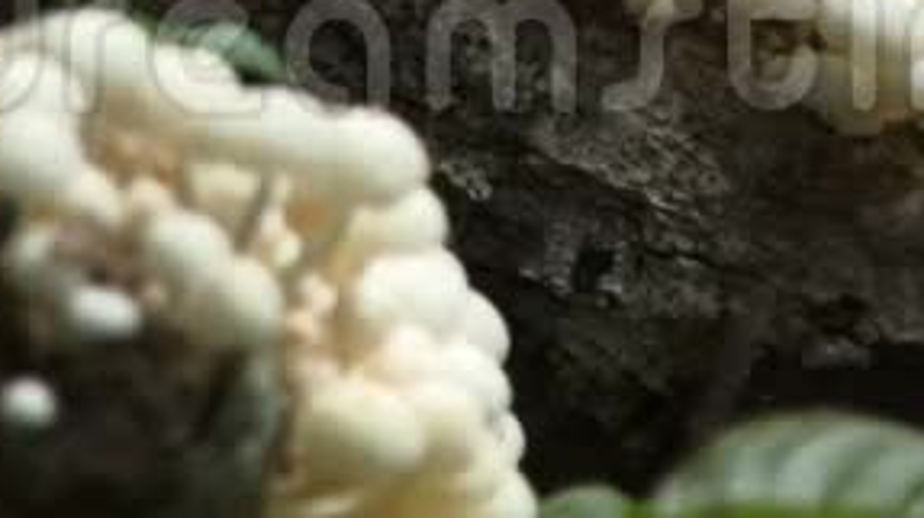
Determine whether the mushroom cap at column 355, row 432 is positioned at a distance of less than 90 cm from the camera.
Yes

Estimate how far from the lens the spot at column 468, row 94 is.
88.6 cm

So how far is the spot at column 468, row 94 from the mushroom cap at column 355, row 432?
21.5 cm

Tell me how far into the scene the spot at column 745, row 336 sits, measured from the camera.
88.9 cm

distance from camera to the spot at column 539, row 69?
89.3 cm

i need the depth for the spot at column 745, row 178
90.1 cm

